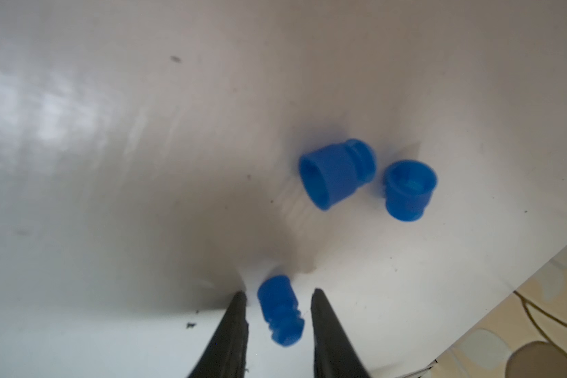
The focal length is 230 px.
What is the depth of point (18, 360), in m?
0.071
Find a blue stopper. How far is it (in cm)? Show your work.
Position in the image: (287, 312)
Endpoints: (264, 317), (297, 305)
Apparent span = √((297 - 264)² + (317 - 305)²) = 35 px
Physical span ≈ 1.4 cm
Distance from the camera = focal length × physical span / apparent span = 230 × 1.4 / 35 = 9.2 cm
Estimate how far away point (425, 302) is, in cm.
21.0
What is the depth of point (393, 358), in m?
0.267
